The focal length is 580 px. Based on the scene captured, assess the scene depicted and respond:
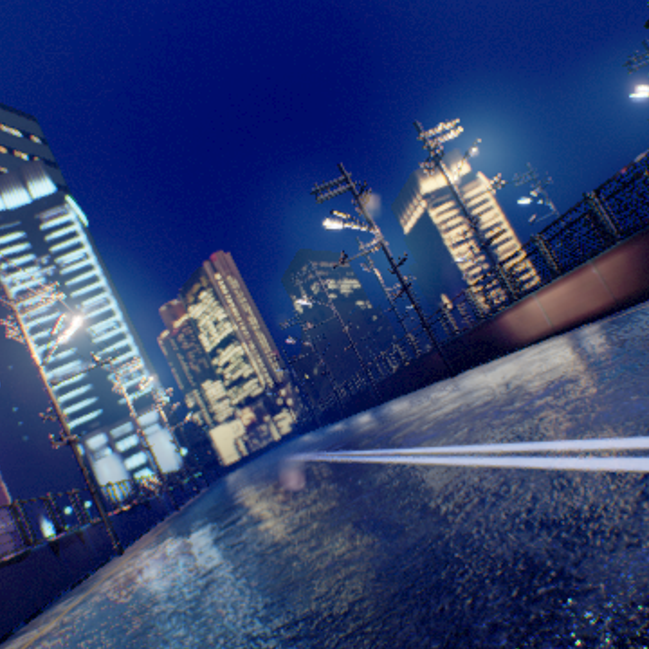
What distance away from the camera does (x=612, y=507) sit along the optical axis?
8.37ft

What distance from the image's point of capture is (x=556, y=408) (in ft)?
18.0

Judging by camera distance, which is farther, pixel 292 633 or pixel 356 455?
pixel 356 455

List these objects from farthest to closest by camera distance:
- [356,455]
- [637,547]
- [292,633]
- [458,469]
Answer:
[356,455]
[458,469]
[292,633]
[637,547]

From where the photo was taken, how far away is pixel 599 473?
3.07 m

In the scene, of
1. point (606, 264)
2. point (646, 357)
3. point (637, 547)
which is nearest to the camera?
point (637, 547)

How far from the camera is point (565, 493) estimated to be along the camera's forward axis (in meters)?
3.04

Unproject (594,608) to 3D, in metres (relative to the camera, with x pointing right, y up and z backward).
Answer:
(0.87, -0.92, -1.85)

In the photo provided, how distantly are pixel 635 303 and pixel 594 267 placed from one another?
1.33m

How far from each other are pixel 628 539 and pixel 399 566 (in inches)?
55.9

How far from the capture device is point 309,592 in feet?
12.1

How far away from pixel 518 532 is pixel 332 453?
1243cm

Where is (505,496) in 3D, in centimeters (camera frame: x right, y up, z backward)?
(112, -106, -353)

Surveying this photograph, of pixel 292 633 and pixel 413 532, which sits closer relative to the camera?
pixel 292 633

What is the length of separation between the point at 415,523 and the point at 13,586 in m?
11.6

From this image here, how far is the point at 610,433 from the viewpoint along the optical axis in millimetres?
3704

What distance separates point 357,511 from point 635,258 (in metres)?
9.45

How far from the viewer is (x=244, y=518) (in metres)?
10.3

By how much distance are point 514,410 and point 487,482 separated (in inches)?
109

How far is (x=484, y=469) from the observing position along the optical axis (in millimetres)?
4527

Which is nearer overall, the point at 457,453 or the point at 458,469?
the point at 458,469

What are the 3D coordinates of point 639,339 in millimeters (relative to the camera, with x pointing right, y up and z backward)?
(3923, -199, -7072)

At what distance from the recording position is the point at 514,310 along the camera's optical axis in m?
17.2
